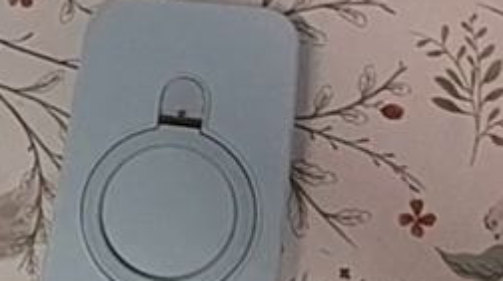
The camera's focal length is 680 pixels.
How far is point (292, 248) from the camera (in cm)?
22.1
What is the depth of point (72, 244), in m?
0.216
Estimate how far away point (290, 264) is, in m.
0.219
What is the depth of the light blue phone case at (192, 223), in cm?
22.2
